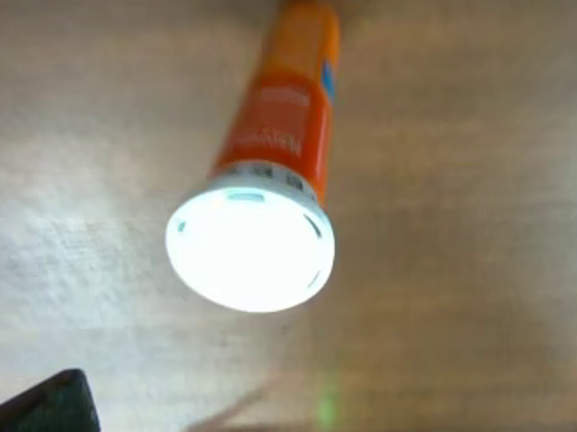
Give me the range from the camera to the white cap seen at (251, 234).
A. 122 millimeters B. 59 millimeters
A

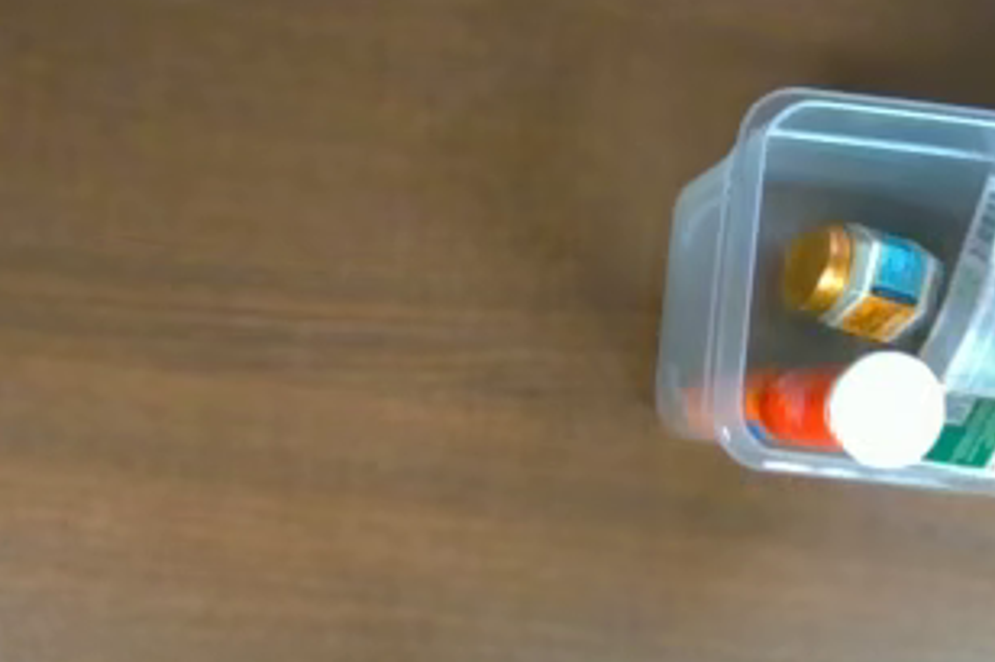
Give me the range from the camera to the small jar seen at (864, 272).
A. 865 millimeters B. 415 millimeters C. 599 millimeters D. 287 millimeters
B

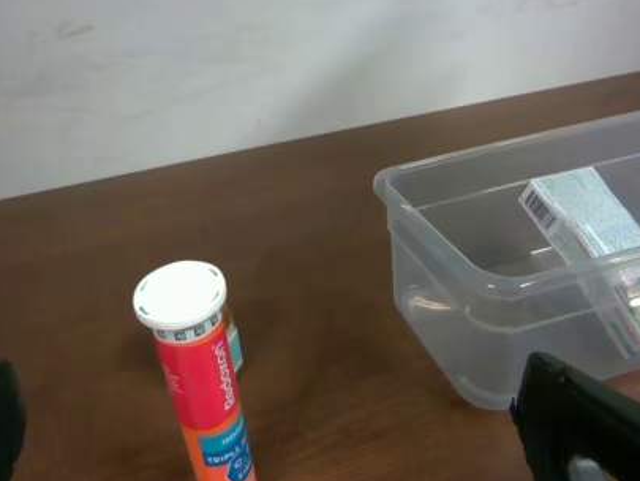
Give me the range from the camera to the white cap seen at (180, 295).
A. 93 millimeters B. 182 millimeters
B

